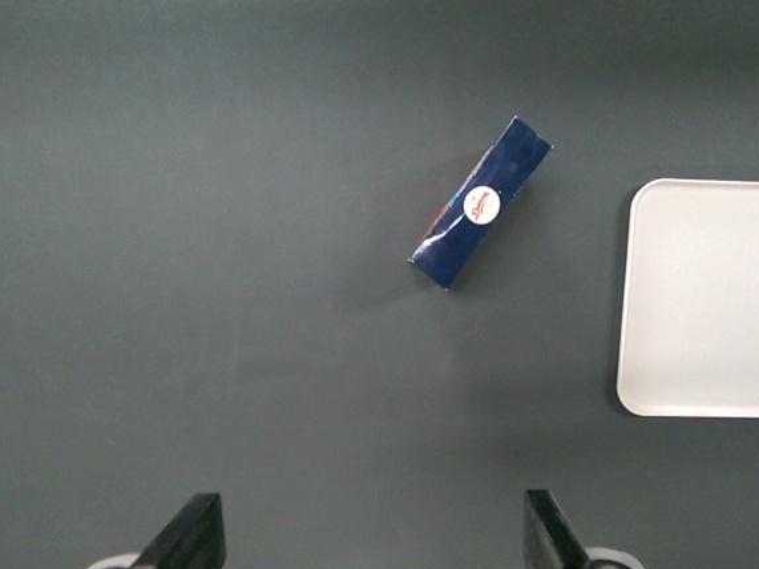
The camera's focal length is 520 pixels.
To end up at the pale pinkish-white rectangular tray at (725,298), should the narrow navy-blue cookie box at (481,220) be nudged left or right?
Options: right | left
right
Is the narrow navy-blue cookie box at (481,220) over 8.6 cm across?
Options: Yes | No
No
